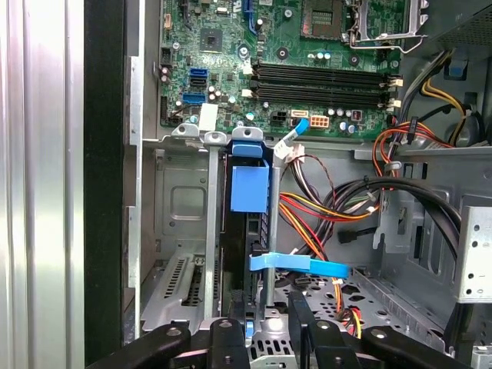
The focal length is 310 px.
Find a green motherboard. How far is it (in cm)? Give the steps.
Position in the image: (216, 38)
Opposite edges: (160, 60), (397, 71)
Size in pixels = sqrt((397 - 160)^2 + (71 - 60)^2) = 237 px
Actual size: about 23.9 cm
Depth = focal length * actual size / size in pixels = 310 * 23.9 / 237 = 31.3 cm
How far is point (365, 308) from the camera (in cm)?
25.8
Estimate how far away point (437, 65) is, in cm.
29.9
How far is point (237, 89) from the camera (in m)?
0.301
